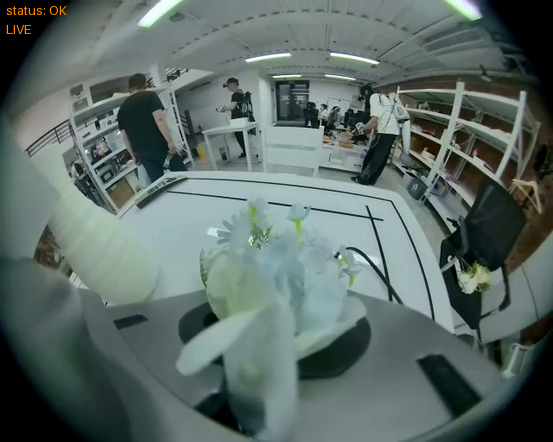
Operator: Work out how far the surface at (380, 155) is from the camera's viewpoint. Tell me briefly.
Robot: Estimated at 1.31 metres.
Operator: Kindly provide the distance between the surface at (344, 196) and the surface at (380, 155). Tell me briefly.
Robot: Around 1.73 metres, point to point.
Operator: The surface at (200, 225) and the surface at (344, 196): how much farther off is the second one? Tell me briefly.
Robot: Something like 0.05 metres.
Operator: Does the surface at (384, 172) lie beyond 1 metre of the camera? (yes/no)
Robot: yes
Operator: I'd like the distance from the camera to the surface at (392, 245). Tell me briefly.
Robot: About 0.17 metres from the camera.
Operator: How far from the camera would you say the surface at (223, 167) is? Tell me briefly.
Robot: Close to 2.38 metres.
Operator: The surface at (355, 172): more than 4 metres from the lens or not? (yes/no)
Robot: no
